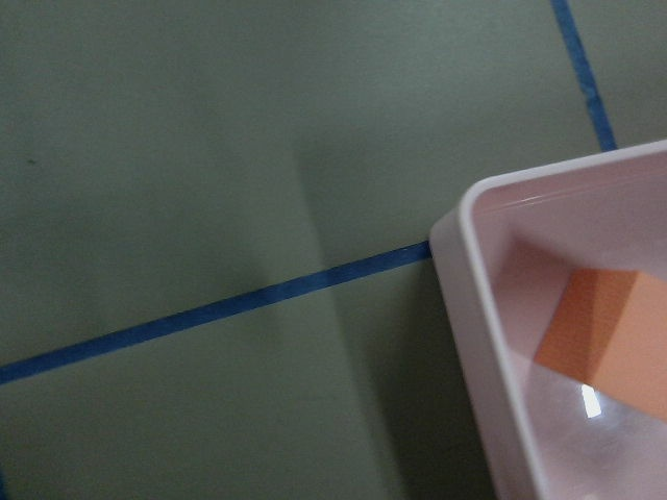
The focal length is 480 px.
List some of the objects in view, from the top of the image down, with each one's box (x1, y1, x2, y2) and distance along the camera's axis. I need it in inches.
1. pink plastic bin: [430, 141, 667, 500]; 11.1 in
2. orange block: [535, 269, 667, 421]; 9.0 in

